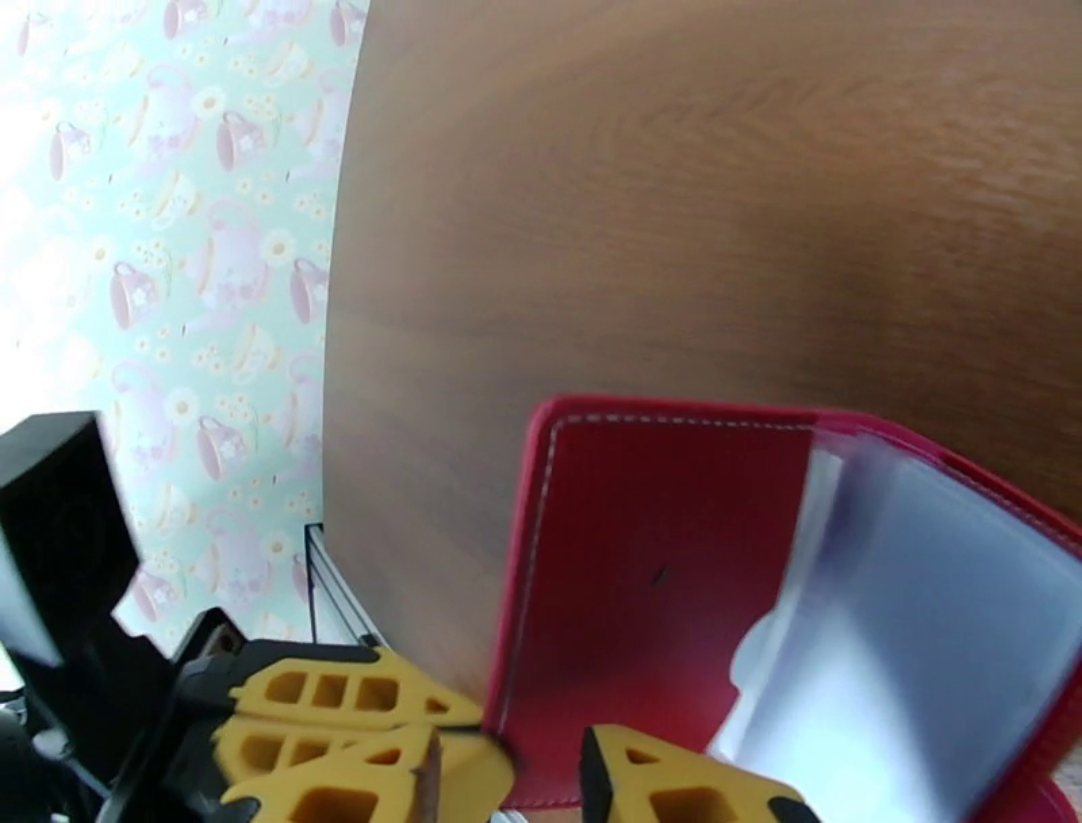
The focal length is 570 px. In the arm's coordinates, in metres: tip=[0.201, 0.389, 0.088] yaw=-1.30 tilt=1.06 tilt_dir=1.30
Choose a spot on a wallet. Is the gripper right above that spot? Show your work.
Wallet: pixel (802, 596)
Spot straight below the gripper: (662, 688)
Offset right in the image ≈ 0.003 m
Offset up in the image ≈ 0.011 m
Image right, in the arm's axes = (cos(yaw), sin(yaw)) = (cos(-1.30), sin(-1.30)) = (0.267, -0.964)
Image up, in the arm's axes = (-sin(yaw), cos(yaw)) = (0.964, 0.267)
Move = offset right × image right + offset up × image up = 0.003 × (0.267, -0.964) + 0.011 × (0.964, 0.267) = (0.011, 0.000) m
Target = tip + move = (0.201, 0.389) + (0.011, 0.000) = (0.212, 0.389) m
Length of the move = √(0.011² + 0.000²) = 0.011 m
Lined up (within 0.02 m)? 0.011 < 0.02, so yes
